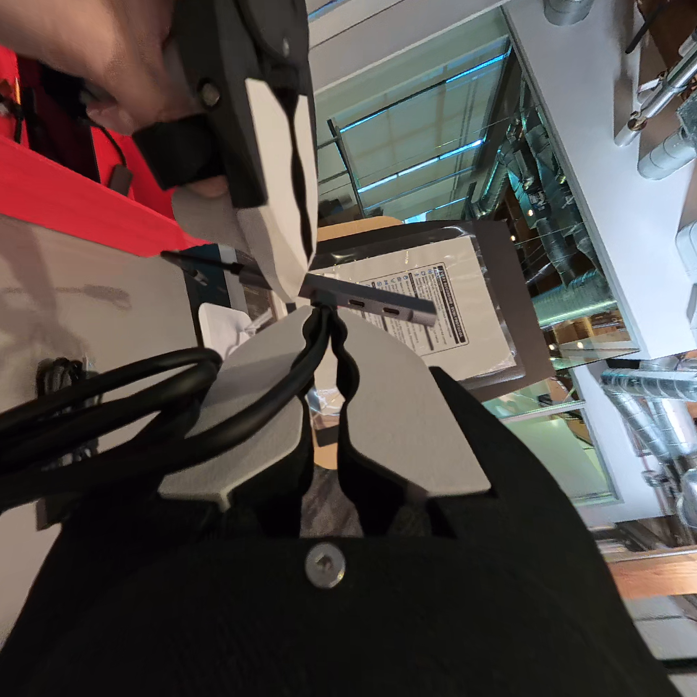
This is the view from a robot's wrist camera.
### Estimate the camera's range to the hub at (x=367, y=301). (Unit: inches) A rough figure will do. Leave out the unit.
7

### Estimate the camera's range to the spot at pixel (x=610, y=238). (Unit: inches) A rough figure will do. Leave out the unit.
97

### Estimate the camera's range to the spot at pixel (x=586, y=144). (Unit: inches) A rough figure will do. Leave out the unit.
98

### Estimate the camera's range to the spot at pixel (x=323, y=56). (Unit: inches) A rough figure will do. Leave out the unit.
109

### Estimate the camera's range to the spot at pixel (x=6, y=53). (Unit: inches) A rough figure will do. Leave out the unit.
12

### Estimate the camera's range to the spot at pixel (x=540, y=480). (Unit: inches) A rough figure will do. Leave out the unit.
3

